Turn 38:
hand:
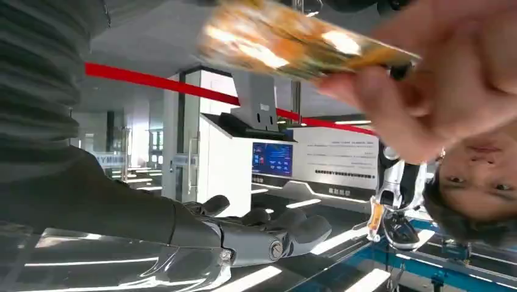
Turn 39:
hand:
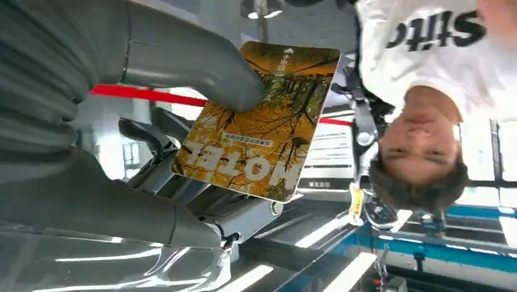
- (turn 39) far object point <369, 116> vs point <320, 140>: point <320, 140>
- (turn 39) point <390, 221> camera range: 182 cm
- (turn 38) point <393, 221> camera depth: 181 cm
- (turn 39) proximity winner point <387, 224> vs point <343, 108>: point <387, 224>
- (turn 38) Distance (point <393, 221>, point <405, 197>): 28 cm
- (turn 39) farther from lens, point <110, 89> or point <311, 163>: point <311, 163>
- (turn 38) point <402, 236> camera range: 172 cm
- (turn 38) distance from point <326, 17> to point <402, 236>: 175 cm
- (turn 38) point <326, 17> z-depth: 213 cm
